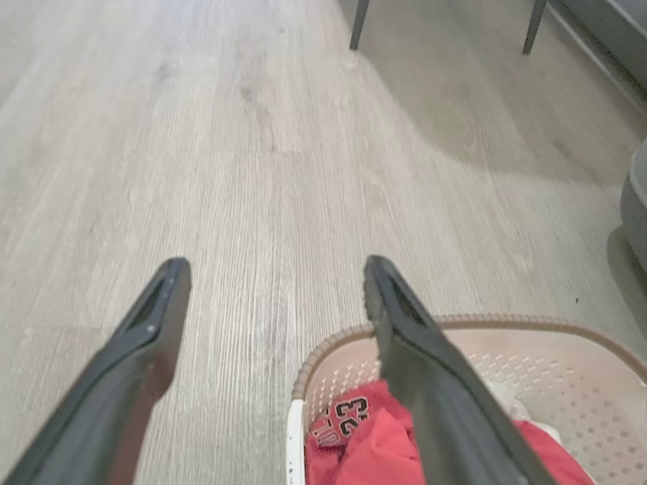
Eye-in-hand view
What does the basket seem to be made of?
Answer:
It seems to be made of plastic.
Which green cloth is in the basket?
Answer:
The cloth is red, not green.
From the camera's point of view, is the spot at column 320, row 7 more than 57 cm away?
Answer:
Yes
Need to know the nearer one: the spot at column 75, row 270 or the spot at column 387, row 461.
Answer:
The spot at column 387, row 461
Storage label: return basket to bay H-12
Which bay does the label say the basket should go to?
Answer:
The label says the basket should go to bay H-12.
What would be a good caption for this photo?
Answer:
A gripper reaches down near a laundry basket on a wood-look floor.
More than 200 cm between the camera and the point at column 588, row 25?
Answer:
No
